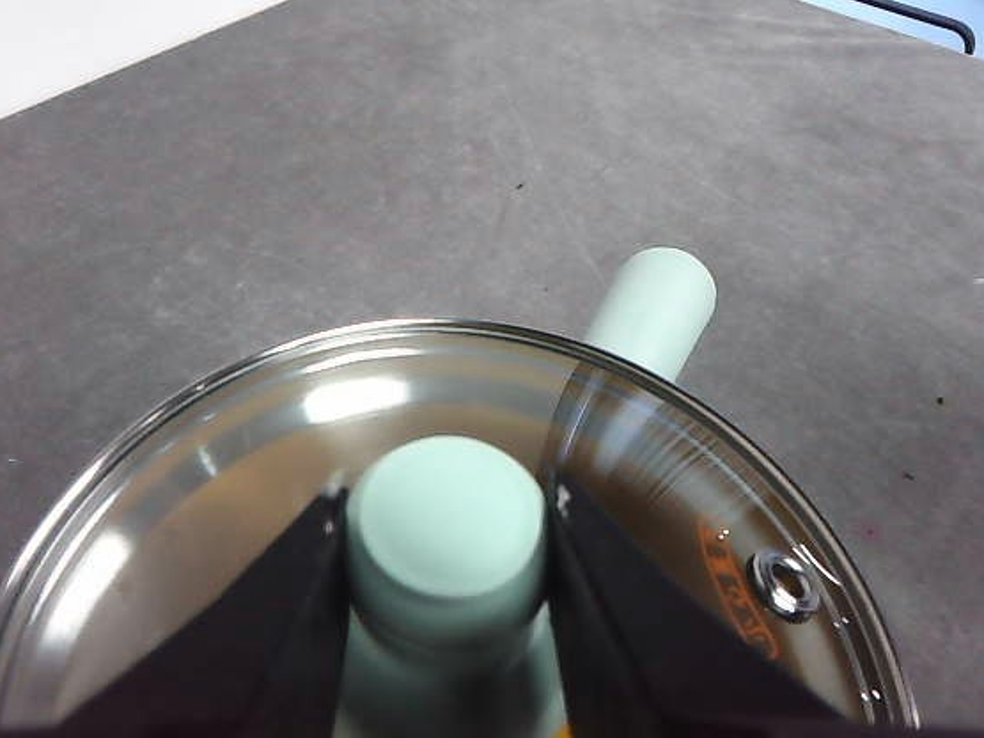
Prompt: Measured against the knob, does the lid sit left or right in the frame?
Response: left

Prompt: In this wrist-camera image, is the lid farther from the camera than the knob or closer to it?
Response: farther

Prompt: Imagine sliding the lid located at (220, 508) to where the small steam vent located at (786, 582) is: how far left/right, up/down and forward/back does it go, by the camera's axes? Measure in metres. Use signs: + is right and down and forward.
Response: [0.112, 0.011, -0.012]

